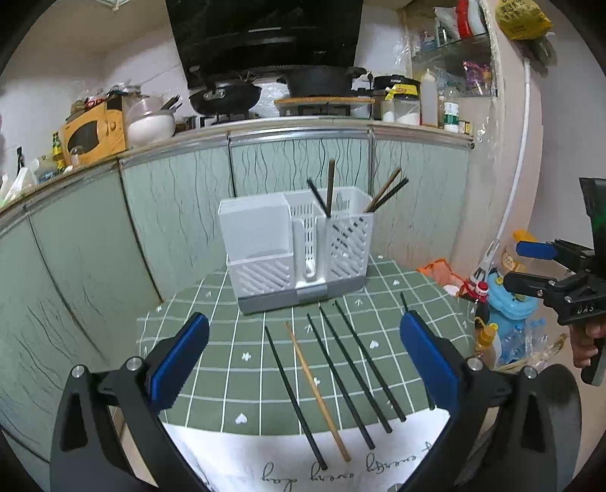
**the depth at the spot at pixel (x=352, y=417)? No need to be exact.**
Roughly 226 mm.

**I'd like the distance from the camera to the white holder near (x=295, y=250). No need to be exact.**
Depth: 361 mm.

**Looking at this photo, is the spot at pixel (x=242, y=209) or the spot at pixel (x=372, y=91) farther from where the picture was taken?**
The farther one is the spot at pixel (x=372, y=91).

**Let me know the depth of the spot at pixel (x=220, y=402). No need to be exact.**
The camera is 244 mm from the spot at pixel (x=220, y=402).

